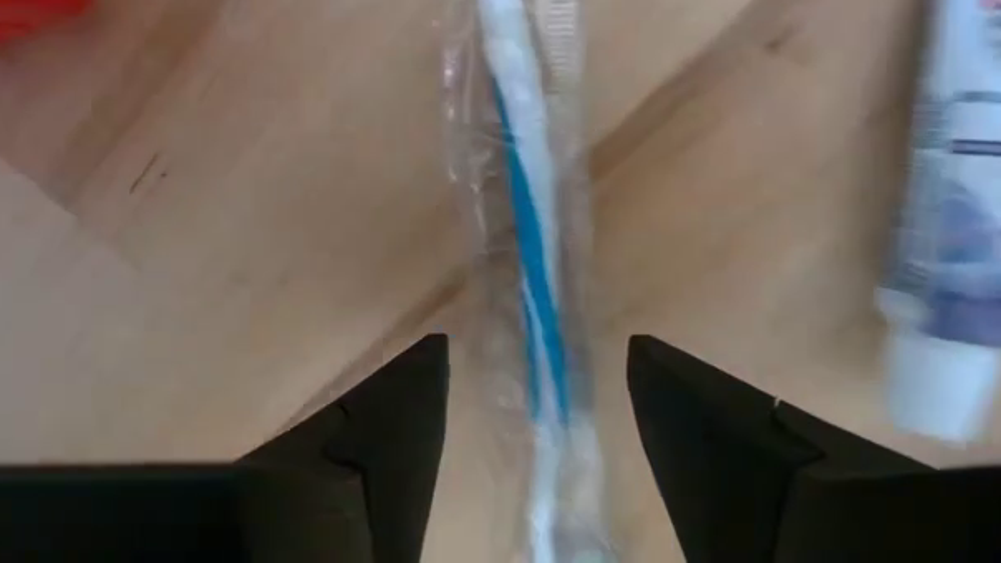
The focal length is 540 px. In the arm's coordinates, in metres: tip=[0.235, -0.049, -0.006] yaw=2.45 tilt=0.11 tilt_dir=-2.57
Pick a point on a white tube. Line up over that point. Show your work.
White tube: at (945, 250)
Going straight down, the gripper lands at: (539, 350)
Offset right in the image: about 0.072 m
Offset up in the image: about 0.024 m
Image right, in the arm's axes = (cos(yaw), sin(yaw)) = (cos(2.45), sin(2.45)) = (-0.770, 0.638)
Image up, in the arm's axes = (-sin(yaw), cos(yaw)) = (-0.638, -0.770)
Move = offset right * image right + offset up * image up = 0.072 * (-0.770, 0.638) + 0.024 * (-0.638, -0.770) = (-0.071, 0.027) m
Target = tip + move = (0.235, -0.049) + (-0.071, 0.027) = (0.164, -0.022) m
Length of the move = sqrt((-0.071)^2 + 0.027^2) = 0.076 m
Lined up before moving (within 0.02 m)? 0.076 >= 0.02, so no
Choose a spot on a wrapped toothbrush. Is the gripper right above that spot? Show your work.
Wrapped toothbrush: at (522, 250)
Going straight down, the gripper lands at: (539, 350)
Offset right in the image: about -0.004 m
Offset up in the image: about 0.022 m
Image right, in the arm's axes = (cos(yaw), sin(yaw)) = (cos(2.45), sin(2.45)) = (-0.770, 0.638)
Image up, in the arm's axes = (-sin(yaw), cos(yaw)) = (-0.638, -0.770)
Move = offset right * image right + offset up * image up = -0.004 * (-0.770, 0.638) + 0.022 * (-0.638, -0.770) = (-0.011, -0.019) m
Target = tip + move = (0.235, -0.049) + (-0.011, -0.019) = (0.224, -0.068) m
Length of the move = sqrt((-0.011)^2 + (-0.019)^2) = 0.022 m
Lined up (within 0.02 m)? 0.022 >= 0.02, so no
